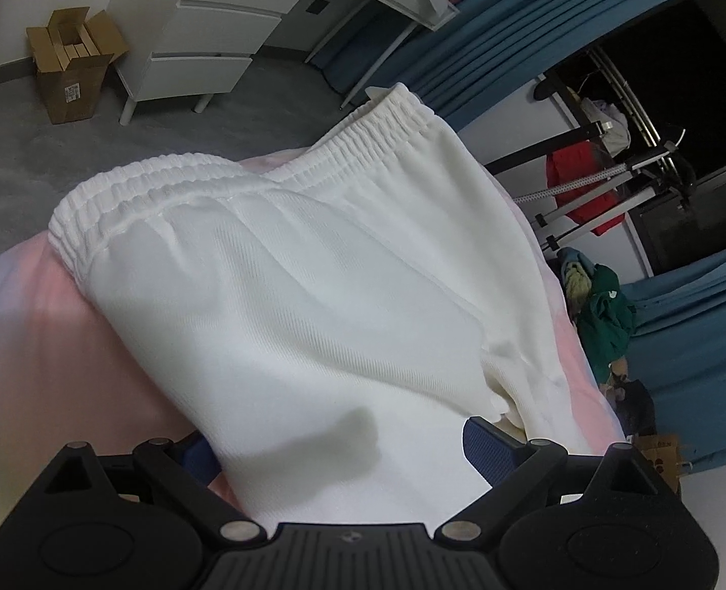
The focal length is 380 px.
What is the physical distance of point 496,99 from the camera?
164.6cm

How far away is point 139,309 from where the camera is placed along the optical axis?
126mm

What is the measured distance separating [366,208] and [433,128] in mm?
93

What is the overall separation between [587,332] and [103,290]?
5.103 ft

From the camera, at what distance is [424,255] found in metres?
0.332

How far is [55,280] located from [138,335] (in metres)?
0.075

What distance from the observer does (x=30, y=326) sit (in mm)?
127

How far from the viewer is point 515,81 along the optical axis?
1560 millimetres

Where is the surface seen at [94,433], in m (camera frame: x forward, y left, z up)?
(0.126, 0.117, -0.057)

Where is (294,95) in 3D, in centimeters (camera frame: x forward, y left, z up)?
(163.9, 32.2, 97.1)

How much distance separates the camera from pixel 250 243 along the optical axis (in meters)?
0.161

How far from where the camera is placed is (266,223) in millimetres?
177

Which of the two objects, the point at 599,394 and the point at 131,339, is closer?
the point at 131,339

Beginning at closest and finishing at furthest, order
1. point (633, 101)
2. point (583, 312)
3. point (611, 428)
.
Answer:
point (611, 428) < point (583, 312) < point (633, 101)

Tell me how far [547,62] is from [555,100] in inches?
8.30

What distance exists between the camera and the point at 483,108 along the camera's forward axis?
1.693m

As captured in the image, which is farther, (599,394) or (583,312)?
(583,312)
